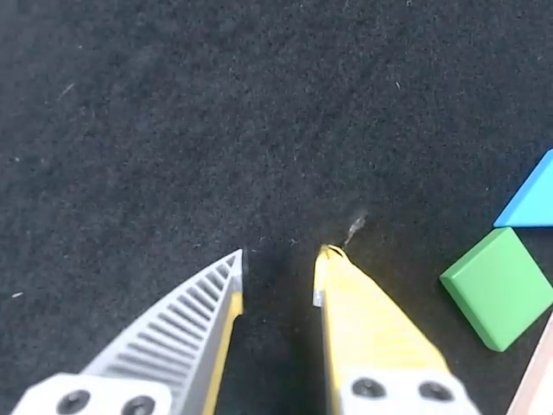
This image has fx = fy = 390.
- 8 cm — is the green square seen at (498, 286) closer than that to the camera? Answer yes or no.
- No
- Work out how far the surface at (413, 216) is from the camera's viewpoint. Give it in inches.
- Around 6 in
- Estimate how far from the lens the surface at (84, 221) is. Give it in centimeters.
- Around 14 cm
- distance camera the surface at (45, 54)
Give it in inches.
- Around 6 in
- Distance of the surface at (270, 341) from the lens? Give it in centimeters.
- Around 14 cm
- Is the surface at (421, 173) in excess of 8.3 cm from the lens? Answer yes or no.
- Yes
